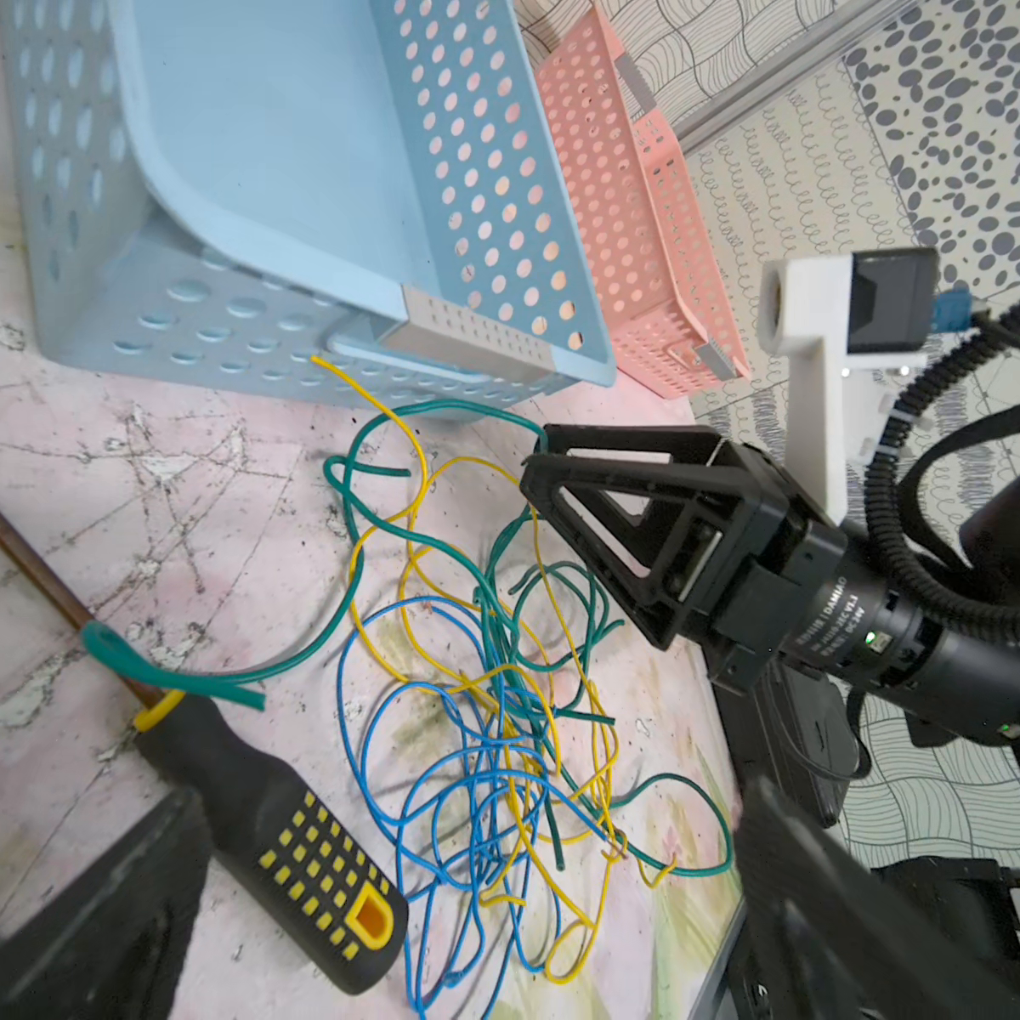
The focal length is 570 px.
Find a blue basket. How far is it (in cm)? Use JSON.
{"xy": [196, 327], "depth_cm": 15.6}
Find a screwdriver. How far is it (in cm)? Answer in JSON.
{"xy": [275, 831], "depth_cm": 14.5}
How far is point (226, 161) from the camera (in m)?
0.223
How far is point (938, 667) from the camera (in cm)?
20.6
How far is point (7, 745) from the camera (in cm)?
12.9
